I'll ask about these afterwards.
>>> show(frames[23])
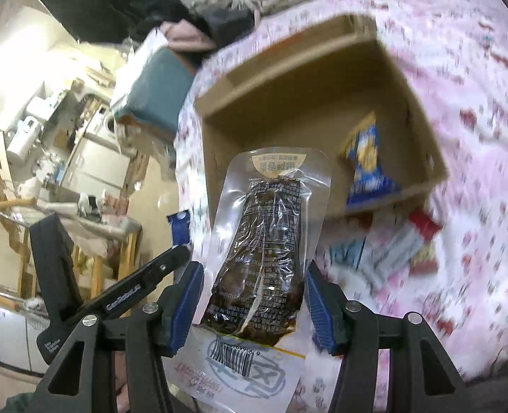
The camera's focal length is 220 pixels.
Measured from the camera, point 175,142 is 65.2cm away.
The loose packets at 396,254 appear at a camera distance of 22.6cm.
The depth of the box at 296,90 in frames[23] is 28.6cm.
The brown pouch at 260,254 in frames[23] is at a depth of 11.4cm.
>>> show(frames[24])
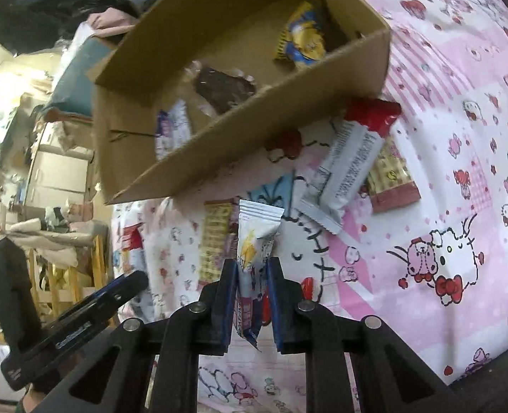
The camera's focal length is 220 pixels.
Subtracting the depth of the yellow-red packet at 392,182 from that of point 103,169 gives 7.6cm.
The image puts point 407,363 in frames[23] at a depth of 4.3cm.
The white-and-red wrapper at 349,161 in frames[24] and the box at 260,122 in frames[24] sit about 6.7cm from each other.
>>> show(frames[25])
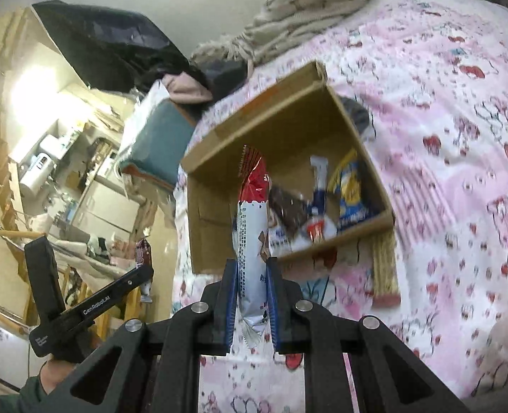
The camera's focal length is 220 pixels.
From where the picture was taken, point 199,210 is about 37.7cm away.
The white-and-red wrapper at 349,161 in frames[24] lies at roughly 13.8cm from the camera.
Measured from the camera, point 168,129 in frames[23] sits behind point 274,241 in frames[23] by 52.1cm.
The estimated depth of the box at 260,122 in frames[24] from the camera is 14.6cm.
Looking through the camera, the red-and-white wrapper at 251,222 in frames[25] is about 12.0cm away.
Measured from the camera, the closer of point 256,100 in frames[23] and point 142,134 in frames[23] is point 256,100 in frames[23].
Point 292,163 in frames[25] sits 37.1cm from the camera.
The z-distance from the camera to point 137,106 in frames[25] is 106.5cm.
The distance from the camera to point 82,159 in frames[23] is 197.4cm.
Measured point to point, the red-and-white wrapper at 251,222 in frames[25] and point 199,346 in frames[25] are 7.2cm apart.
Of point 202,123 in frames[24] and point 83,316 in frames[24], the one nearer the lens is point 83,316 in frames[24].
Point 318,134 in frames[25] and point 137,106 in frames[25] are 118.1cm apart.
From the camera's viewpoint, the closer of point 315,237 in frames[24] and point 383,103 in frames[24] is point 383,103 in frames[24].
